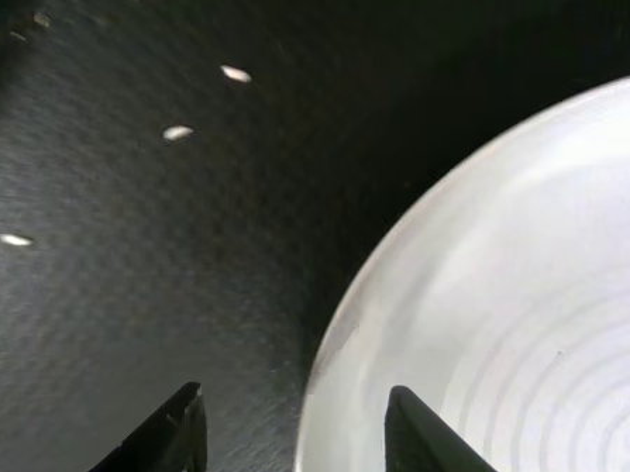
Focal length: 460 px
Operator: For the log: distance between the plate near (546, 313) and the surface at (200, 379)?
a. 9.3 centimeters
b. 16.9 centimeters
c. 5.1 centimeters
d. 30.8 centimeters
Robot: a
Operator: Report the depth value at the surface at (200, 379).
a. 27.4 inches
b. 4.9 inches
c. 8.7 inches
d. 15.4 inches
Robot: b
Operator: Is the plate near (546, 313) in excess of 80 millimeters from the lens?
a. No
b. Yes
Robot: b
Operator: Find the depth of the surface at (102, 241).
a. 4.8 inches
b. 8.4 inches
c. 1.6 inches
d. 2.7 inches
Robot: a
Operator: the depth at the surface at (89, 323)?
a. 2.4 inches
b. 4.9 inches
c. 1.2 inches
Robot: b
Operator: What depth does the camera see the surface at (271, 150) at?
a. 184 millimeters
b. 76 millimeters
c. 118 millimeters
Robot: c
